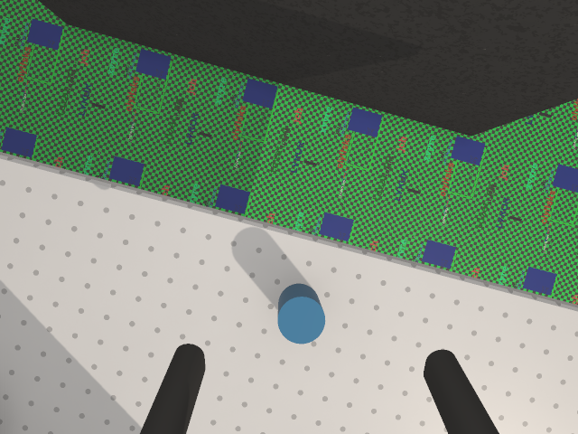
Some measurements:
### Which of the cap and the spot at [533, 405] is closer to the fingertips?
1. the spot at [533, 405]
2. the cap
2.

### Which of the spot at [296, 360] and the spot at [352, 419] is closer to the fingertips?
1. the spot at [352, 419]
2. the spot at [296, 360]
2.

